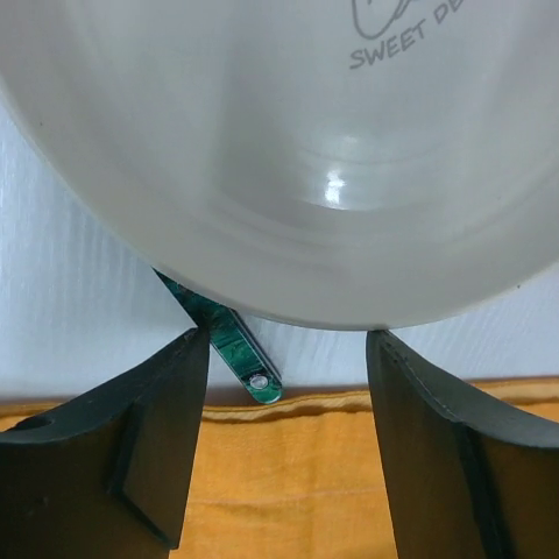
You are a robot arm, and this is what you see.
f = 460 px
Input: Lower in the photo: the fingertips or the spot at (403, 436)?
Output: In the photo, the spot at (403, 436) appears lower than the fingertips.
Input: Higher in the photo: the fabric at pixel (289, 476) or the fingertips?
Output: The fingertips are higher in the photo.
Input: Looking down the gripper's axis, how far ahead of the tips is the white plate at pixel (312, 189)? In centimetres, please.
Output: 2.9 centimetres ahead.
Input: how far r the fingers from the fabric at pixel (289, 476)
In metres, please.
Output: It's 0.074 metres.
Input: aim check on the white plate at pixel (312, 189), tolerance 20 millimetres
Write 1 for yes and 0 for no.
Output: 0
